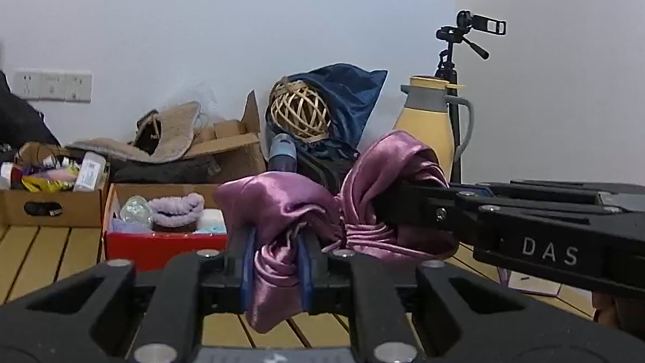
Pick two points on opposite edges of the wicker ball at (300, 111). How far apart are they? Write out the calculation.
Real size ~ 17.9 cm
Edges: (270, 111), (328, 111)
Size in the image = 328 - 270 = 58 px
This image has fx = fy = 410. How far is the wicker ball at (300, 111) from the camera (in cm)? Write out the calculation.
Depth = focal length * real size / size in the image = 410 * 17.9 / 58 = 126.5 cm
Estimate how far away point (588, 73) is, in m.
1.699
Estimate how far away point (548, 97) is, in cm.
193.6
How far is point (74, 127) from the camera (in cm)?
116.0
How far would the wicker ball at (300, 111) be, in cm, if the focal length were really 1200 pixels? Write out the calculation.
Depth = focal length * real size / size in the image = 1200 * 17.9 / 58 = 370.3 cm
